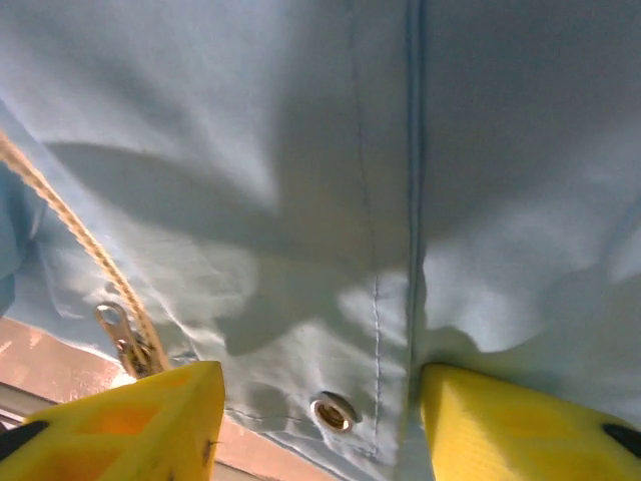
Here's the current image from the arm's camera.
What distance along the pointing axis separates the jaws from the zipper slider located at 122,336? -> roughly 0.8 inches
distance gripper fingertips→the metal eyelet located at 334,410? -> roughly 0.5 inches
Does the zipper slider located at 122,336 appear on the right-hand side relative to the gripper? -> no
